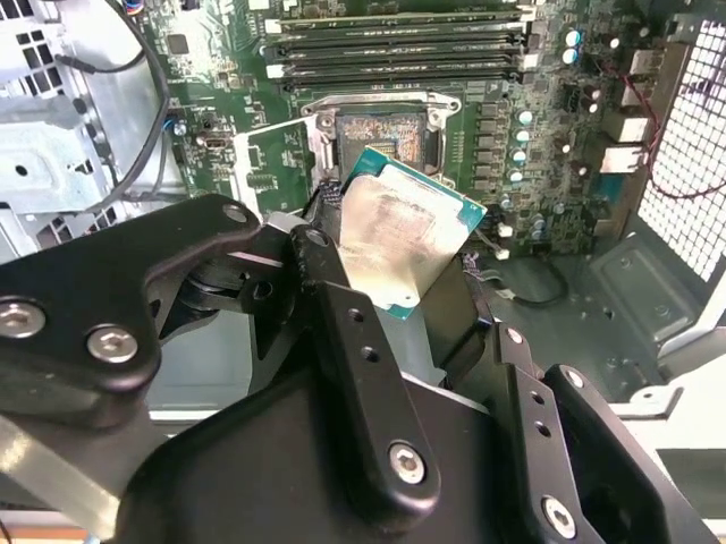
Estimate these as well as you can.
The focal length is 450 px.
**Question:** In this picture, how far from the camera is the cpu cover at (x=273, y=164) in m? Number only.
**Answer:** 0.31

**Question:** Estimate how far from the lens the spot at (x=440, y=360) is. I need it in m. Number only.
**Answer:** 0.13

**Question:** What depth does the camera see the spot at (x=657, y=62) at in m? Number only.
**Answer:** 0.25

**Question:** Estimate the distance from the camera to the spot at (x=454, y=133). I need it in m. Number only.
**Answer:** 0.30

**Question:** Which sits in front relative to the camera, the spot at (x=684, y=409) or the spot at (x=551, y=99)?
**Answer:** spot at (x=684, y=409)

**Question:** What's the distance from my viewpoint to the spot at (x=565, y=385) in m? Number only.
**Answer:** 0.11

